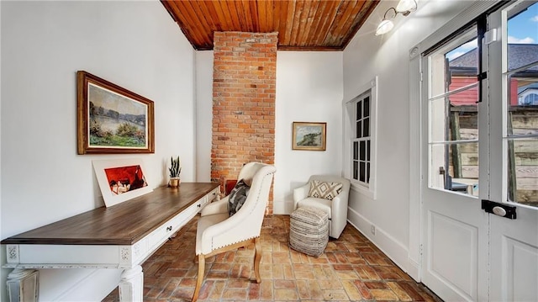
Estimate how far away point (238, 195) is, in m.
1.853
